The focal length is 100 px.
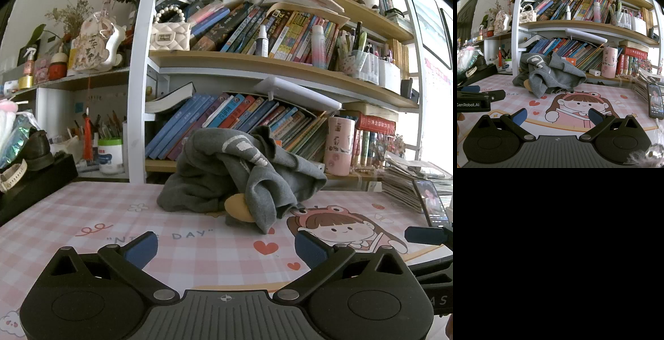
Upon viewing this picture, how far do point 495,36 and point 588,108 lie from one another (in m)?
0.791

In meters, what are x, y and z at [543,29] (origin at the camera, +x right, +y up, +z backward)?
(-0.087, 0.371, -0.550)

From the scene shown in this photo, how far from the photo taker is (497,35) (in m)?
0.558

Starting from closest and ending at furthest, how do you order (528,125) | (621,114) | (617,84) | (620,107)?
(528,125)
(621,114)
(620,107)
(617,84)

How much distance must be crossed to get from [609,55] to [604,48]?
4.7cm

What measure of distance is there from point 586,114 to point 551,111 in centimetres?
9.5

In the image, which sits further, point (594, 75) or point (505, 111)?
point (594, 75)

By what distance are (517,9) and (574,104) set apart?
61.0 centimetres

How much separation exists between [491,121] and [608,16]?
68.0 cm

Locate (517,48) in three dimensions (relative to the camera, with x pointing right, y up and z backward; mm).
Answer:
(-236, 224, -510)

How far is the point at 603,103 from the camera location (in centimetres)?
28.9

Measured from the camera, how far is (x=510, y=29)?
504 mm

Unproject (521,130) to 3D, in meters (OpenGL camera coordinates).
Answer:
(-0.026, -0.033, -0.062)

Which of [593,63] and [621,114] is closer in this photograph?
[621,114]

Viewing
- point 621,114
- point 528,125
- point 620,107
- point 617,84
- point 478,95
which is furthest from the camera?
point 617,84

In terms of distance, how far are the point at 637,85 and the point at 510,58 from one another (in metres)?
0.885

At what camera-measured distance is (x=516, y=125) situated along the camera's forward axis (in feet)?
0.220

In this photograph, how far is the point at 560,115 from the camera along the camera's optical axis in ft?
0.776

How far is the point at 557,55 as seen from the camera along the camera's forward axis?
353 mm

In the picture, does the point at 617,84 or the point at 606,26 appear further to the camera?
the point at 617,84

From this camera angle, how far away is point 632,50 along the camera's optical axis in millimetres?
436

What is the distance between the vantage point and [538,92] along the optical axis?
11.43 inches

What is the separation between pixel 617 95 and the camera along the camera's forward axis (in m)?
0.350
